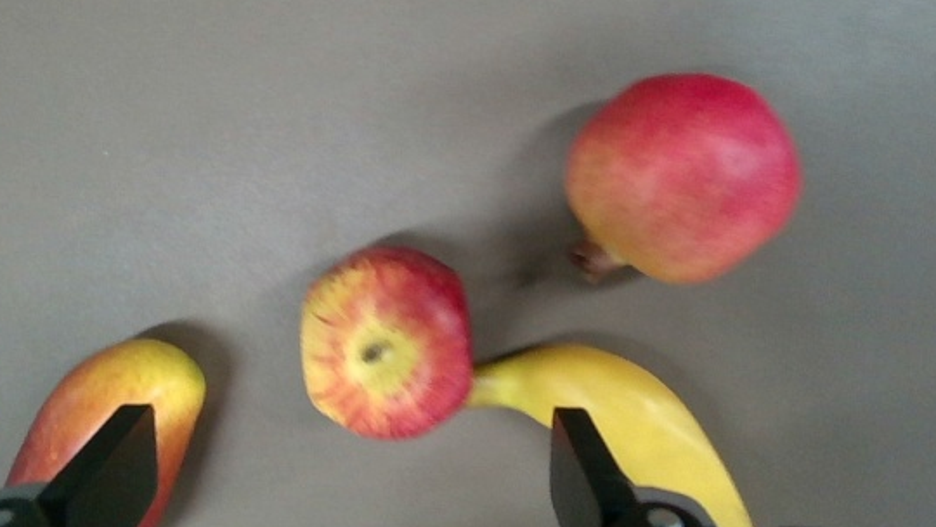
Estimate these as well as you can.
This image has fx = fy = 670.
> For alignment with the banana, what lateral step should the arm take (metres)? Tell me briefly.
Just about 0.112 m right.
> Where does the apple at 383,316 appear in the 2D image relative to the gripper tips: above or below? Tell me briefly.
In the 2D image, the apple at 383,316 is above the gripper tips.
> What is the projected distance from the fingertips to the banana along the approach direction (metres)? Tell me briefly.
0.088 m in the pointing direction.
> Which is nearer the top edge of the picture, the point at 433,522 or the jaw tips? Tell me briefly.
The jaw tips are nearer the top of the picture than the point at 433,522.
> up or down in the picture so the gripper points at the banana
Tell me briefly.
It's down.
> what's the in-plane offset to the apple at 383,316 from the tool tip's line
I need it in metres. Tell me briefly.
Approximately 0.006 m right and 0.012 m up.
